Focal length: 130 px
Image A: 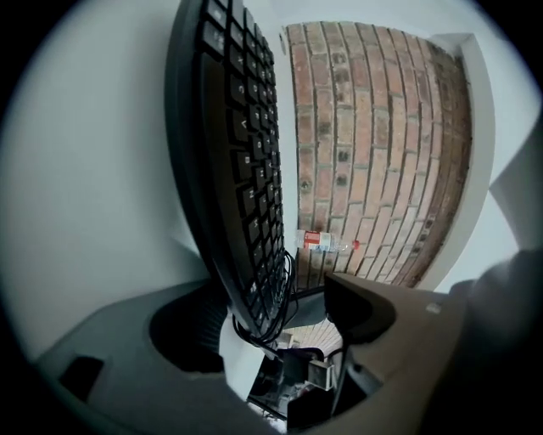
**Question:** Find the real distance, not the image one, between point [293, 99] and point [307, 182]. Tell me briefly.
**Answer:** Just about 12.4 inches.

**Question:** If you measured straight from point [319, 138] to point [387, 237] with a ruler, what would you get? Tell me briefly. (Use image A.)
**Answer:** 20.6 inches or so.

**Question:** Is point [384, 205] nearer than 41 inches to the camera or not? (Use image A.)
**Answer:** yes

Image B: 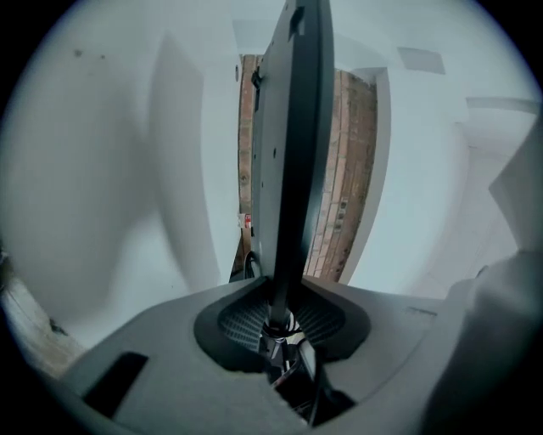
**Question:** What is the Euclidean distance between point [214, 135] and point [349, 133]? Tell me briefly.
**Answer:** Just about 28.2 inches.

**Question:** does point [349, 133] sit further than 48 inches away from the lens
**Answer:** no

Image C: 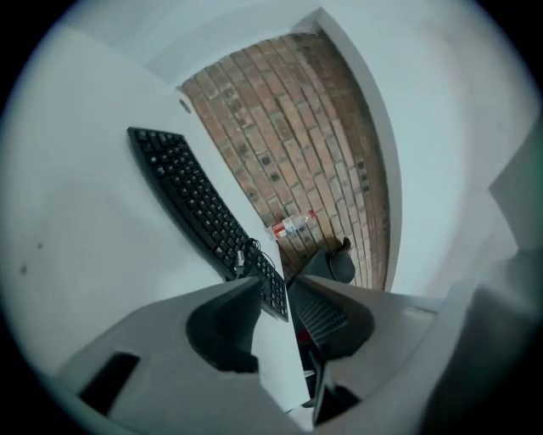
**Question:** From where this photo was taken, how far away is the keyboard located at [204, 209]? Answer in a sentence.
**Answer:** That's 8.4 inches.

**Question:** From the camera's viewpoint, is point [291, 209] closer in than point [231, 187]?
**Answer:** no

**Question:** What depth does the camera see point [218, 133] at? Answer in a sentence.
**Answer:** I'd say 19.7 inches.

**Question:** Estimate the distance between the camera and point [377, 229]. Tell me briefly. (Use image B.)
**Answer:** Depth: 25.5 inches.

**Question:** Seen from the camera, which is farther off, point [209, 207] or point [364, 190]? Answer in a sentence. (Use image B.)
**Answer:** My answer is point [364, 190].

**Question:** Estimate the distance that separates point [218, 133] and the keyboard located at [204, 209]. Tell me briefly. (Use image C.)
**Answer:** About 19.2 inches apart.

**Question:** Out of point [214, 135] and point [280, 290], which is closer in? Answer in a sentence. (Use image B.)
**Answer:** Point [280, 290] is closer.

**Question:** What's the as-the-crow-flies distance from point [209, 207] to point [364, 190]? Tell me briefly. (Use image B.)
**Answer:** roughly 35.0 inches

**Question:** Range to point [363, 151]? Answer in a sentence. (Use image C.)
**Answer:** I'd say 22.9 inches.

